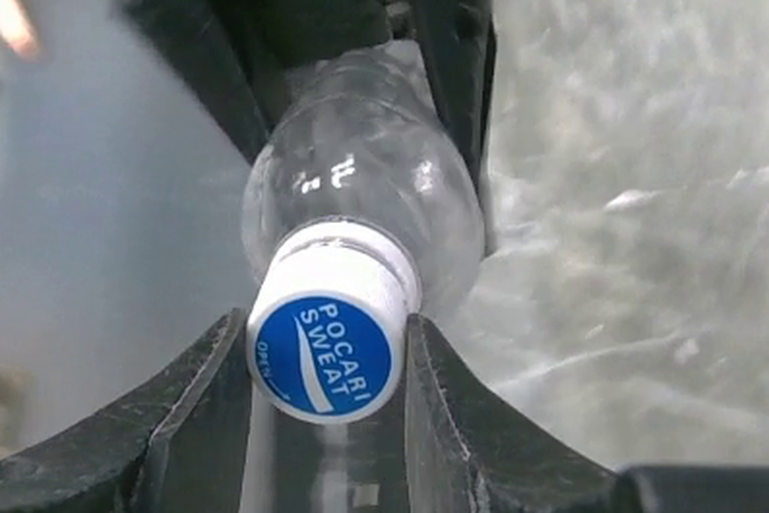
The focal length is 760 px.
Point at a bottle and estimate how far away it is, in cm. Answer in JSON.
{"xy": [363, 235], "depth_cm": 15.6}
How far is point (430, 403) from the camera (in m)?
0.099
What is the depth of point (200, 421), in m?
0.103
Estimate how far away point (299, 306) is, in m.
0.137
